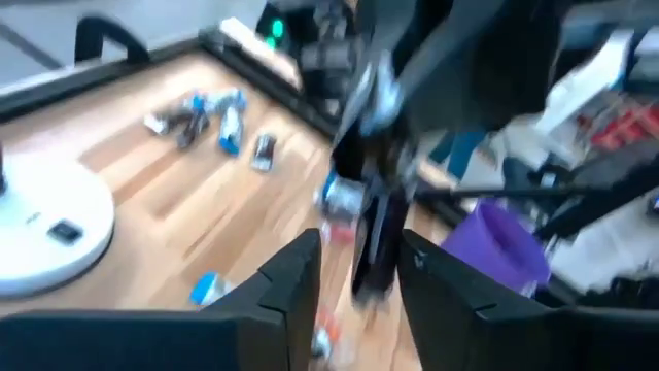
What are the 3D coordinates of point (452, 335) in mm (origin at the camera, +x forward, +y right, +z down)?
(68, 25, 30)

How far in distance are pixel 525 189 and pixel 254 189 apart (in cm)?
45.4

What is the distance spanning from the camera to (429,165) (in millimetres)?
797

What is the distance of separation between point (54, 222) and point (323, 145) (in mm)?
424

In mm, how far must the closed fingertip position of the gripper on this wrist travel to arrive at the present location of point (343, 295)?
342

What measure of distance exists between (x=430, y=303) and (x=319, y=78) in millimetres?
153

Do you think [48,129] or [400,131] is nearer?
[400,131]

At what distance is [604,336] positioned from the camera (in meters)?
0.036

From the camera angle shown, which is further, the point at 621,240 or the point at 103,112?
the point at 621,240

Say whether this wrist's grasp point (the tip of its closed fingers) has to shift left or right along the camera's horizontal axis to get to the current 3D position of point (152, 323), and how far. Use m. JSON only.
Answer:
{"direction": "left", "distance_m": 0.029}

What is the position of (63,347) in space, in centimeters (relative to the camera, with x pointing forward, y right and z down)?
(3.5, -2.9, 1.7)

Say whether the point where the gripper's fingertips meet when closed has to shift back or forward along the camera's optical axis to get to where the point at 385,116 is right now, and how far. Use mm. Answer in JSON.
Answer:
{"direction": "back", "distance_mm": 18}

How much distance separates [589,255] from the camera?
2683mm

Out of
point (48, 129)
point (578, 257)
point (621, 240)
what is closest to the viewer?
point (48, 129)

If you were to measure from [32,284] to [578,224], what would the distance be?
2.428 ft

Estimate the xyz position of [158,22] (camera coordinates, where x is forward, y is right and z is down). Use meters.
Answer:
(2.208, -1.162, -1.111)

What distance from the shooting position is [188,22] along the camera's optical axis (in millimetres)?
2404

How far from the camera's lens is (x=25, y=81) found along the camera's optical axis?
1.226 ft

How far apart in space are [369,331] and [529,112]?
0.358 meters

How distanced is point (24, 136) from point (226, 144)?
21.7 cm

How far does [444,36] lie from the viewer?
4.15 inches

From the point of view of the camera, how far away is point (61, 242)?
10.85 inches

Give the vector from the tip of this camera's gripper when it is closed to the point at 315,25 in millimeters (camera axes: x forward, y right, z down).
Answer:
(73, -19, -108)

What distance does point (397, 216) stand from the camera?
0.103 meters

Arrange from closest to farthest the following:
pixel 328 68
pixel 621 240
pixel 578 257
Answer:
pixel 328 68
pixel 578 257
pixel 621 240

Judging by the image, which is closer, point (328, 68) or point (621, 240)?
point (328, 68)

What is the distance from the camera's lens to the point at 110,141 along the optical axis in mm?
397
